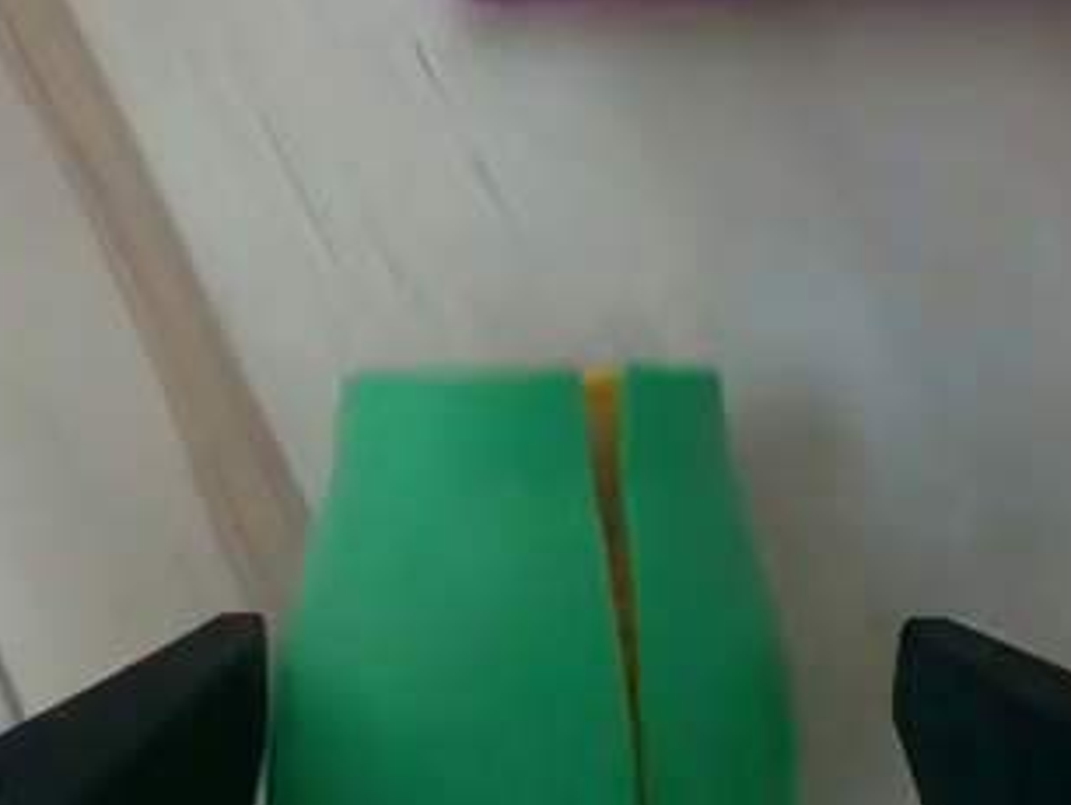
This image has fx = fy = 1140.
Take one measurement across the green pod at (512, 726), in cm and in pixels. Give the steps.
True span ≈ 4.7 cm
Edges: (274, 726), (789, 726)
Span in the image = 789 − 274 = 515 px
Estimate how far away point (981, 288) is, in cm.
12.6
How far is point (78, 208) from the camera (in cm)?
14.5
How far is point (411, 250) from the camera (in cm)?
13.7
